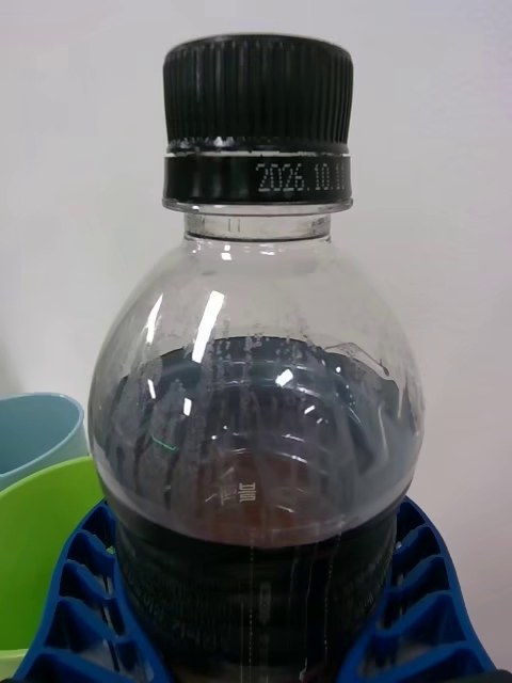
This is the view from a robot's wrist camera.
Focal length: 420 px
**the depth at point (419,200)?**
approx. 346 mm

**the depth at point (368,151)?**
approx. 352 mm

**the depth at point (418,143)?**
approx. 333 mm

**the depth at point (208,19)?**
approx. 359 mm

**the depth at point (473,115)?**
approx. 311 mm

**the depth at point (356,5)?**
approx. 321 mm

